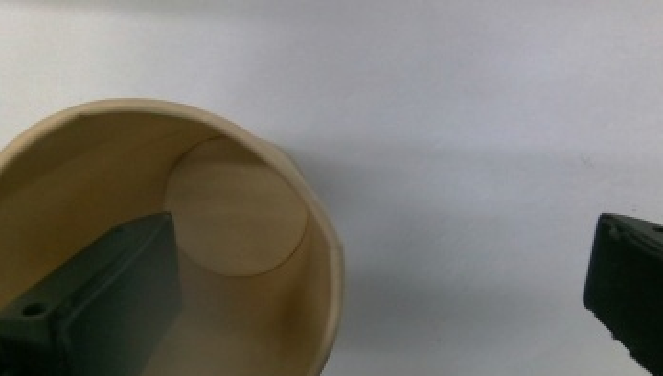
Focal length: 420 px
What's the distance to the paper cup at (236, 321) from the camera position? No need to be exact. 129 mm
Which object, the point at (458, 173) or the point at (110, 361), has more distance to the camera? The point at (458, 173)
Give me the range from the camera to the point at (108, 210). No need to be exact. 114 mm
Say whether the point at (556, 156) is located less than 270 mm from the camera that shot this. Yep
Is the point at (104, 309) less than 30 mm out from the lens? Nope
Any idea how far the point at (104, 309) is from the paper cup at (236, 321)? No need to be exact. 68 mm
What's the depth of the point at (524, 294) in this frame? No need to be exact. 167 mm
